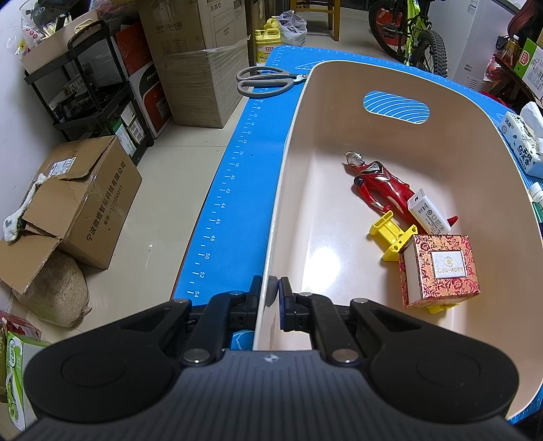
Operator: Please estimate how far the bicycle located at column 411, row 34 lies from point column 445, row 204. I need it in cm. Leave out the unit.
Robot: 104.0
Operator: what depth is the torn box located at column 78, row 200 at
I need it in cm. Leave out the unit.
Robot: 57.1
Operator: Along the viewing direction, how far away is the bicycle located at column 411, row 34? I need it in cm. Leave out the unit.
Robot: 76.8
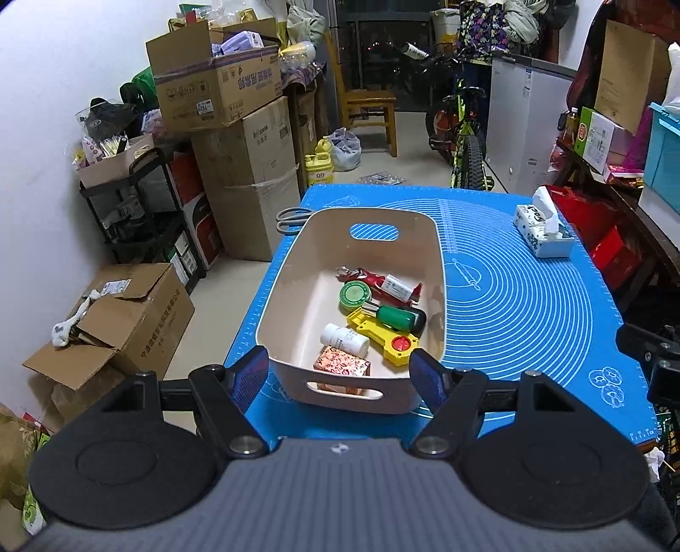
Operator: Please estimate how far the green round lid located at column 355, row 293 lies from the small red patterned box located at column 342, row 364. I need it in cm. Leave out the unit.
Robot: 14.2
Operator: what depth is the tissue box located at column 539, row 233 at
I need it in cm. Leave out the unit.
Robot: 55.6
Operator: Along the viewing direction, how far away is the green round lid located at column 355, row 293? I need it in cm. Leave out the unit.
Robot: 49.8
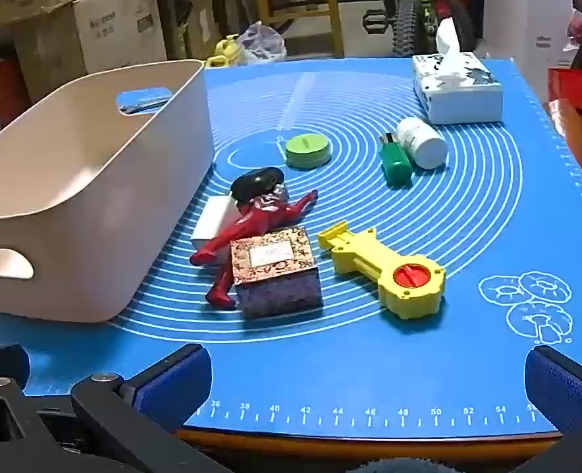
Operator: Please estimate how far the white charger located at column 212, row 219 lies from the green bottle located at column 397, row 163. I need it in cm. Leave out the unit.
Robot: 18.8
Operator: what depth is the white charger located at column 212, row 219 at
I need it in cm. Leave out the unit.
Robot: 40.7
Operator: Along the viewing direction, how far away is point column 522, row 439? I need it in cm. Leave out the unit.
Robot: 24.9
